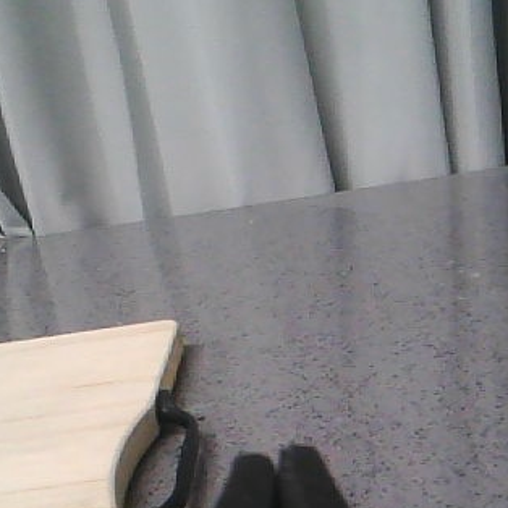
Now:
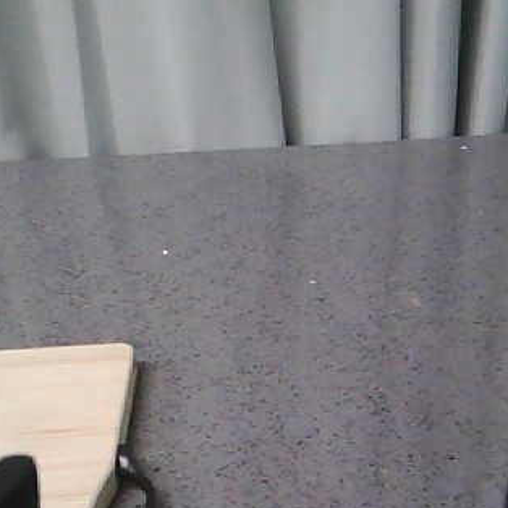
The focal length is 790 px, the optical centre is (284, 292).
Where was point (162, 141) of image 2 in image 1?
[214, 200]
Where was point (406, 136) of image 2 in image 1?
[456, 172]
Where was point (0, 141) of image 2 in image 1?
[59, 210]
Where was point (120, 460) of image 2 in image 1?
[161, 403]
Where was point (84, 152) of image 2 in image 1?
[139, 217]
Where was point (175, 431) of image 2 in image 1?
[222, 389]
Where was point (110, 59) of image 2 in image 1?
[161, 126]
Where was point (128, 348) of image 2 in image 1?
[172, 323]
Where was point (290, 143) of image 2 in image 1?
[339, 189]
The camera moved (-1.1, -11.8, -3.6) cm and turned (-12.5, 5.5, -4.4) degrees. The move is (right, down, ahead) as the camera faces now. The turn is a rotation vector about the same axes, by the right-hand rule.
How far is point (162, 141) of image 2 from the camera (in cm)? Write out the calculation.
Same point in image 1: (214, 200)
Lens distortion: small
Corrected for the turn = (214, 200) rotated by (12.5, -5.5, 4.4) degrees = (145, 7)
Shift in y = 7 − 141 = -134 px
Pixels from centre = 7 − 292 = -285 px
Depth = (focal length × move down − pixels from centre × move ahead) / shift = (790 × (-11.8) − (-285) × (-3.6)) / (-134) = (-9322 − 1026) / (-134) = -10348 / (-134) = 77.2 cm
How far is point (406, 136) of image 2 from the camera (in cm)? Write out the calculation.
Same point in image 1: (456, 172)
Lens distortion: small
Corrected for the turn = (456, 172) rotated by (12.5, -5.5, 4.4) degrees = (401, 2)
Shift in y = 2 − 136 = -134 px
Pixels from centre = 2 − 292 = -290 px
Depth = (focal length × move down − pixels from centre × move ahead) / shift = (790 × (-11.8) − (-290) × (-3.6)) / (-134) = (-9322 − 1044) / (-134) = -10366 / (-134) = 77.4 cm
